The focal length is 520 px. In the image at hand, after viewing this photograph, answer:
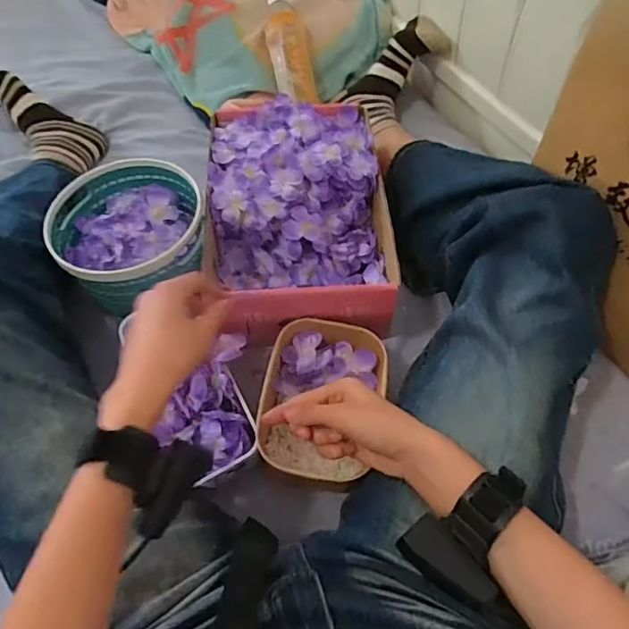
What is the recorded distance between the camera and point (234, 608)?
34.6 cm

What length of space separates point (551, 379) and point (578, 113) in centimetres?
26.6

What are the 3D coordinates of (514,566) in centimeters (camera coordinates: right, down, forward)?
(14.2, 17.9, 37.0)

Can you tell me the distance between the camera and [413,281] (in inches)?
26.26

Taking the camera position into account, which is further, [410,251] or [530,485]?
[410,251]

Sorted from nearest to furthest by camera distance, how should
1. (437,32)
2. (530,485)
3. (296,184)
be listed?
(530,485) → (296,184) → (437,32)

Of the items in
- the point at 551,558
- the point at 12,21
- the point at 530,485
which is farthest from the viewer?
the point at 12,21

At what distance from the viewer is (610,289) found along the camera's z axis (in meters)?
0.547

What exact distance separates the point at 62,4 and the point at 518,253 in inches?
44.49

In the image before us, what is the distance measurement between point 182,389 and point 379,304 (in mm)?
226

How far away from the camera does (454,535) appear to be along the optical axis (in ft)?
1.263

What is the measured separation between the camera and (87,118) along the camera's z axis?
84.6 cm

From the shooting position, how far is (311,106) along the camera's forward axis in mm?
705

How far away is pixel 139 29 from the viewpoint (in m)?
1.000

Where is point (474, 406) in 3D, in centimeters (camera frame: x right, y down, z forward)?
(14.4, 8.3, 46.7)

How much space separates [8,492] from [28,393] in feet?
0.266

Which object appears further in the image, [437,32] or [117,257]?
[437,32]

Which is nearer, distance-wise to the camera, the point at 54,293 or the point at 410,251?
the point at 54,293

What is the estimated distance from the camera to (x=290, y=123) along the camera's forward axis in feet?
2.187

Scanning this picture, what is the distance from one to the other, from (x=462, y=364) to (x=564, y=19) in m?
0.423

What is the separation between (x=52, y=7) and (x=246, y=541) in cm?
120.0

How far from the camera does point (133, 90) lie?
0.874 m

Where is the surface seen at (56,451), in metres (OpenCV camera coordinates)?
(-0.214, 0.114, 0.431)
